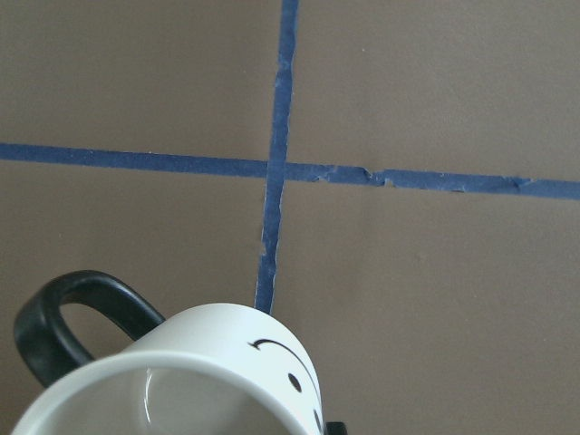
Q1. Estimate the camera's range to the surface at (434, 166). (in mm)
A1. About 226mm

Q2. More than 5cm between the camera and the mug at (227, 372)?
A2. Yes

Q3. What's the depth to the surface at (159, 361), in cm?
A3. About 11.2cm

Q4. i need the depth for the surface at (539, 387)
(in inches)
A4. About 8.2in

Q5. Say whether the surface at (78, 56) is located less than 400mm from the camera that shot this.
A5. Yes

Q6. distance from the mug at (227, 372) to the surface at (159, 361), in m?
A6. About 0.018m

